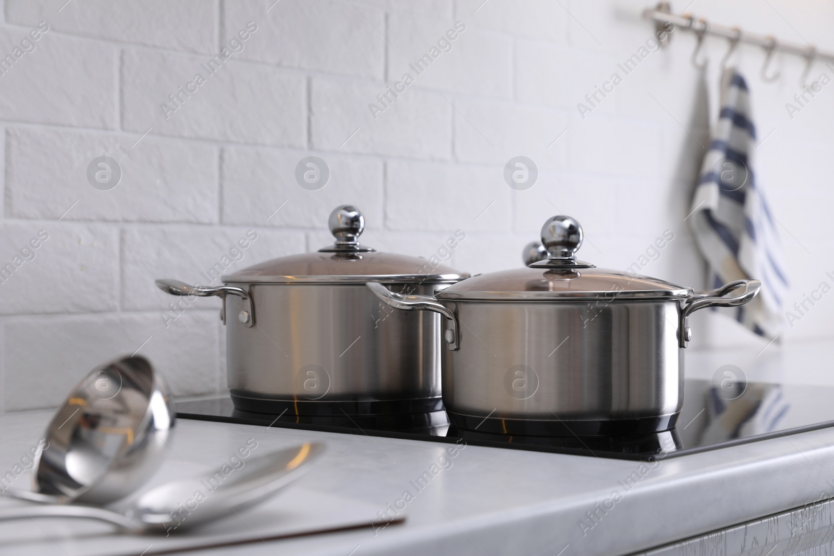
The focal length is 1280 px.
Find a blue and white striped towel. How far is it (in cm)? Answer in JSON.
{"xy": [739, 213], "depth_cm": 193.4}
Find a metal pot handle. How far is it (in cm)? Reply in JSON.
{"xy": [210, 292], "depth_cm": 114.4}
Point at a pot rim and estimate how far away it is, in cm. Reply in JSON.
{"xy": [567, 295], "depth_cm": 98.8}
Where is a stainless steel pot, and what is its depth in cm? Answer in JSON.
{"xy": [565, 343], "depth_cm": 99.1}
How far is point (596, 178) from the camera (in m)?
1.829
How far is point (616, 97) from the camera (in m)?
1.856
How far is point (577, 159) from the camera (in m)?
1.798
